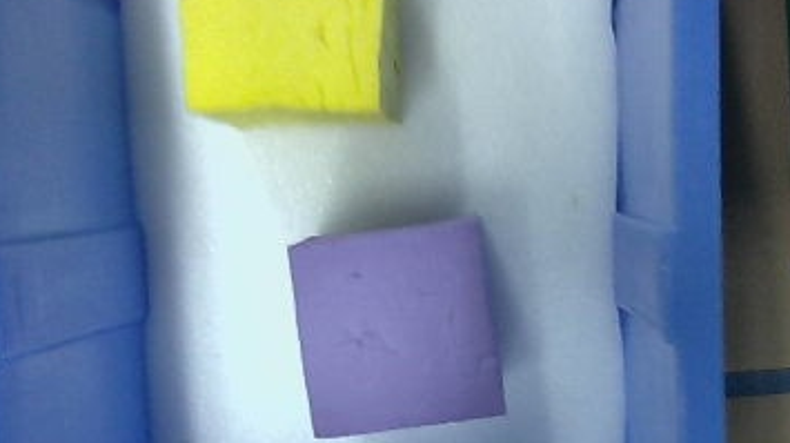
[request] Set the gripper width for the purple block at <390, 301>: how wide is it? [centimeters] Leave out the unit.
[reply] 5.8
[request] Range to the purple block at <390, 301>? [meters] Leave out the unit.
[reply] 0.311
